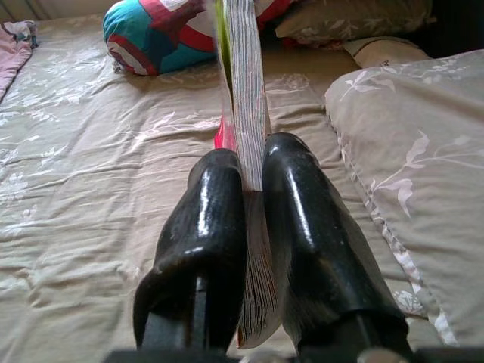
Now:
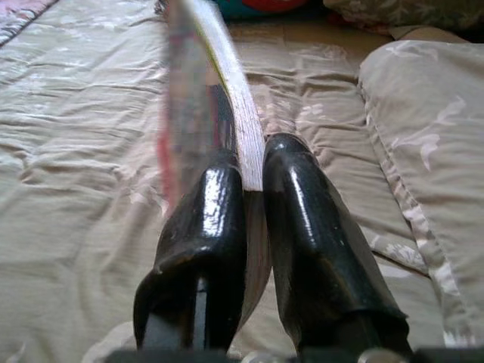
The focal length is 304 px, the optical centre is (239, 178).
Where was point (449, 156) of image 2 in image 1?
[424, 201]
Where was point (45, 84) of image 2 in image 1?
[27, 184]
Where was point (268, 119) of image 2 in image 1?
hidden
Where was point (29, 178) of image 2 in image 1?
[38, 300]
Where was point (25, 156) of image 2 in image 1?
[27, 275]
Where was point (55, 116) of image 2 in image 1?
[46, 219]
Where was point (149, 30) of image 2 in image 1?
[114, 95]
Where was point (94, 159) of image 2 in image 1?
[96, 262]
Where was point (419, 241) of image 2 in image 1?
[414, 285]
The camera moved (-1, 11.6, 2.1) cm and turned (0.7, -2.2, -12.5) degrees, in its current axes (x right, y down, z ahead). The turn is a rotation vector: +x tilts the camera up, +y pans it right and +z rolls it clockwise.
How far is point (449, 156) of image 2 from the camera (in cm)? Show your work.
In image 1: (424, 201)
Lens distortion: small
Without the rotation = (424, 201) rotated by (-0.7, 2.2, 12.5) degrees = (431, 247)
Shift in y = 247 - 156 = 91 px
Pixels from centre = 247 - 178 = 69 px
Depth = (focal length × move down - pixels from centre × move ahead) / shift = (304 × 11.6 - 69 × 2.1) / 91 = (3526.4 - 144.9) / 91 = 3381.5 / 91 = 37.2 cm
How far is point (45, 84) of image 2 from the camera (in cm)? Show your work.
In image 1: (27, 184)
Lens distortion: small
Without the rotation = (27, 184) rotated by (-0.7, 2.2, 12.5) degrees = (47, 144)
Shift in y = 144 - 84 = 60 px
Pixels from centre = 144 - 178 = -34 px
Depth = (focal length × move down - pixels from centre × move ahead) / shift = (304 × 11.6 - (-34) × 2.1) / 60 = (3526.4 - (-71.4)) / 60 = 3597.8 / 60 = 60.0 cm
